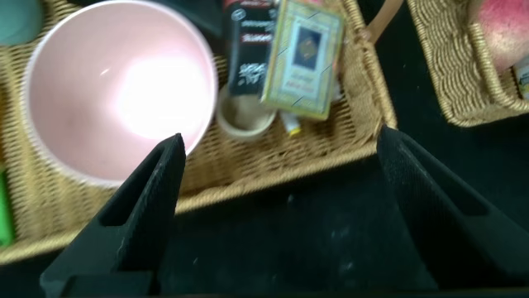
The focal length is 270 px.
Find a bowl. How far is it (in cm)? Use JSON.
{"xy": [120, 87], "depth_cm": 27.0}
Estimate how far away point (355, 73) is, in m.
0.25
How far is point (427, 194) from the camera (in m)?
0.09
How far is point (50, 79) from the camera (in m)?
0.22
